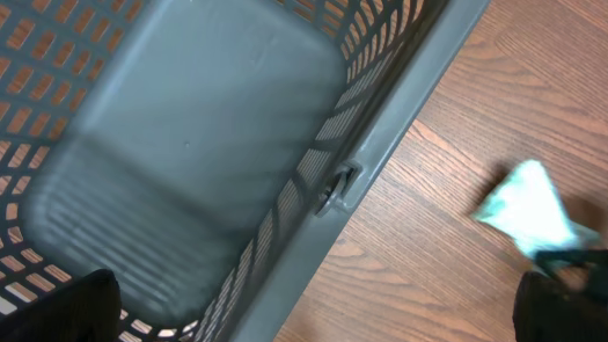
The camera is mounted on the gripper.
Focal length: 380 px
lateral correction for the grey basket at (253,60) ... left
the grey basket at (253,60) along-axis distance ahead of gripper ... 35.2 cm
